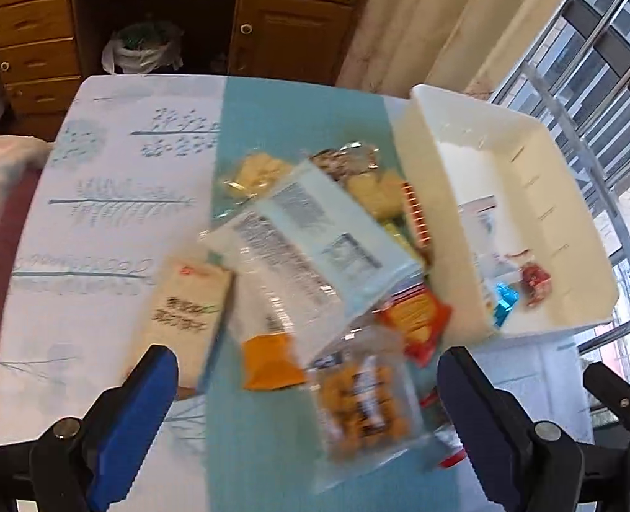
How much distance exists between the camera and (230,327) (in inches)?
12.84

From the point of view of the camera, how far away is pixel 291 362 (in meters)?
0.304

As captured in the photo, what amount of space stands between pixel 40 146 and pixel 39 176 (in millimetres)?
52

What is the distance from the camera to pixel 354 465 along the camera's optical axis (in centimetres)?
26.6

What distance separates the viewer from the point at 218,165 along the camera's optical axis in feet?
1.324

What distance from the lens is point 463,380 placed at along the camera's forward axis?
96 millimetres

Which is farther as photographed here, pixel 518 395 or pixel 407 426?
pixel 518 395

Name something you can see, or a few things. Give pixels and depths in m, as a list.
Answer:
- biscuit bag (365, 404): 0.285 m

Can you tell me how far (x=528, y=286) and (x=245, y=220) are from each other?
1.103 ft

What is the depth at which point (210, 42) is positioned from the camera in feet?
4.208

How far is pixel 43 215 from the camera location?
12.76 inches

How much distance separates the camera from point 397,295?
0.332 meters

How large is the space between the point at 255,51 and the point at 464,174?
832mm

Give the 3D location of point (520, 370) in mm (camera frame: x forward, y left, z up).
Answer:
(377, -234, -131)

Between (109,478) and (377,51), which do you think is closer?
(109,478)

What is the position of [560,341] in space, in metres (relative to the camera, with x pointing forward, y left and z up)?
(0.411, -0.316, -0.110)

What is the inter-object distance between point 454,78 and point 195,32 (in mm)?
1110

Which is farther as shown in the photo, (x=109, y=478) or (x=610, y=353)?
(x=610, y=353)
